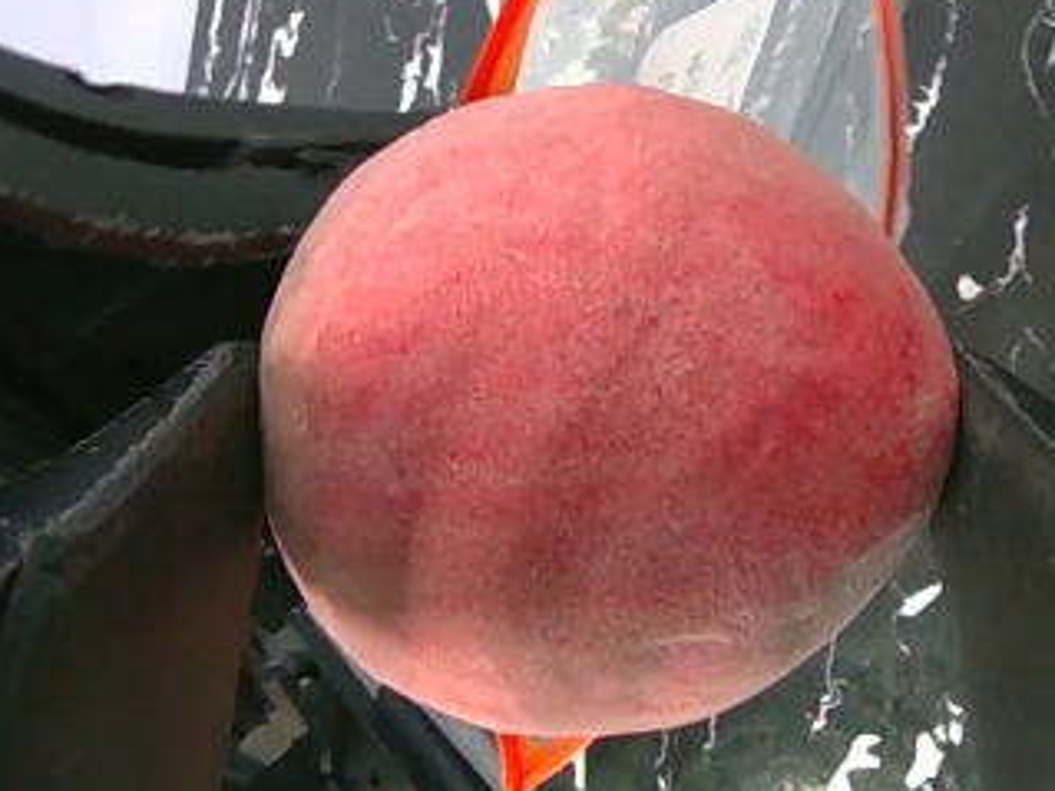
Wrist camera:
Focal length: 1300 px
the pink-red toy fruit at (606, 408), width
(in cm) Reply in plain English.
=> The real-world width of the pink-red toy fruit at (606, 408) is close to 6.7 centimetres.
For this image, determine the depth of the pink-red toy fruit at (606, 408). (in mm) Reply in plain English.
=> The pink-red toy fruit at (606, 408) is at a depth of 119 millimetres.
